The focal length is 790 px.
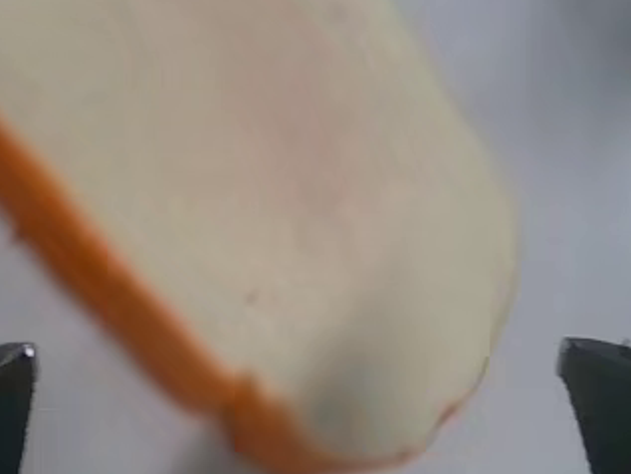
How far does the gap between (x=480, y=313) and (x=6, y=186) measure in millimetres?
98

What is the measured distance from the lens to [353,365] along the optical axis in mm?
131

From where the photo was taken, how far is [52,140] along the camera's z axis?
102 mm

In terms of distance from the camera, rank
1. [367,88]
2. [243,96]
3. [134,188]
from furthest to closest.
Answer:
1. [367,88]
2. [243,96]
3. [134,188]

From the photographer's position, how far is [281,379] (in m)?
0.12

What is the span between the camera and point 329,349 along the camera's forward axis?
0.13 metres

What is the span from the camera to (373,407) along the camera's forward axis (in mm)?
132

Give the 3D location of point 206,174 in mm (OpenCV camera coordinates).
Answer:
(-16, -9, 118)

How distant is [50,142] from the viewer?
0.10 meters

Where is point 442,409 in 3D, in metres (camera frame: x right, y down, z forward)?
(0.023, 0.032, 0.146)

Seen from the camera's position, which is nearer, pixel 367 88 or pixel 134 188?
pixel 134 188

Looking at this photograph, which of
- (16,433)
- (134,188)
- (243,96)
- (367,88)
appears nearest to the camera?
(16,433)

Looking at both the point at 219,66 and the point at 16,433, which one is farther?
the point at 219,66

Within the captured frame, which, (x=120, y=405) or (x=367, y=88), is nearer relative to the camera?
(x=120, y=405)

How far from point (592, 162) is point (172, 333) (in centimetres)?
18.4

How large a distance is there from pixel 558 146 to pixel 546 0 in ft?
0.21

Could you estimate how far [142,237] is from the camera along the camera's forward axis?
4.23 inches

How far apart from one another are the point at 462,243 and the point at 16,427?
10.3 cm

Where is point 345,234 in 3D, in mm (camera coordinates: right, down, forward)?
(5, 0, 138)

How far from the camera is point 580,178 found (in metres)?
0.25

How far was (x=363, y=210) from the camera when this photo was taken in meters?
0.14

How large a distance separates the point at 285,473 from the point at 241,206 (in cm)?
4.3

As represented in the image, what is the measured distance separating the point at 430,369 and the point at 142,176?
2.61 inches
